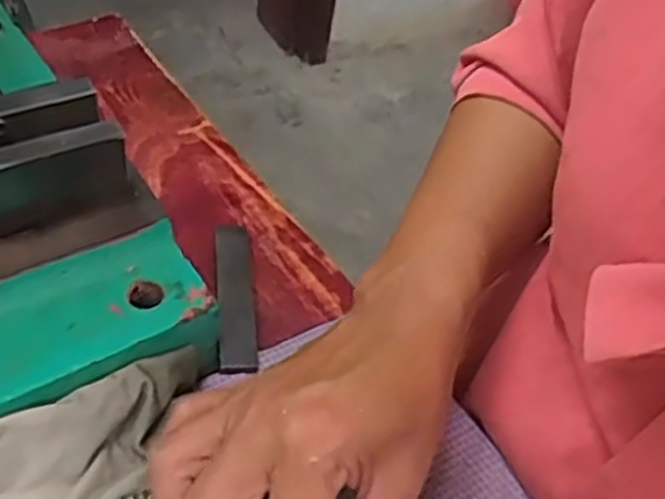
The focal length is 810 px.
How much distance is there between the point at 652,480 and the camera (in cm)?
26.8

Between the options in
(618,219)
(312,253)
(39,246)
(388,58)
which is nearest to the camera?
(618,219)

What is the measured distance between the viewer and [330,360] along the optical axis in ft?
0.989

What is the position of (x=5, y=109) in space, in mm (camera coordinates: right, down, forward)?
(-131, -56, 324)

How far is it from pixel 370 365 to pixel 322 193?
1.302m

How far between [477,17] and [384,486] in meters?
1.943

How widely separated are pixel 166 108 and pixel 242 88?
131.0 centimetres

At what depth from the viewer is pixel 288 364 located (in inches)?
12.20

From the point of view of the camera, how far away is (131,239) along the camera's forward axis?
0.351 metres

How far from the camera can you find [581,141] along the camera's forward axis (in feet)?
0.955

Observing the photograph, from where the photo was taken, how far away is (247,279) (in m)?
0.419

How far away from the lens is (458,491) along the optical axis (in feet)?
1.167

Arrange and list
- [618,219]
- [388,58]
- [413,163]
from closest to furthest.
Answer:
[618,219]
[413,163]
[388,58]

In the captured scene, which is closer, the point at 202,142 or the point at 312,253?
the point at 312,253

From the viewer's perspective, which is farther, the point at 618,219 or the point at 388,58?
the point at 388,58

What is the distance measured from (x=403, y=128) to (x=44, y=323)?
148.9 cm

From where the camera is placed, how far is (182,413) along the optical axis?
309mm

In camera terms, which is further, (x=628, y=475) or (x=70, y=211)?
(x=70, y=211)

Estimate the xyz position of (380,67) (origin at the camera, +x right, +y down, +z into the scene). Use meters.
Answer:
(0.112, -0.428, 1.914)

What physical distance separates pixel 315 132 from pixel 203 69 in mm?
323

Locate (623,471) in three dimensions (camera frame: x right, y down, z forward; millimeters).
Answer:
(99, 76, 280)

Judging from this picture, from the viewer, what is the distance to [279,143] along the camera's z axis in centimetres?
169.3

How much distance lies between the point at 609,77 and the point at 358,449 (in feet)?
0.505
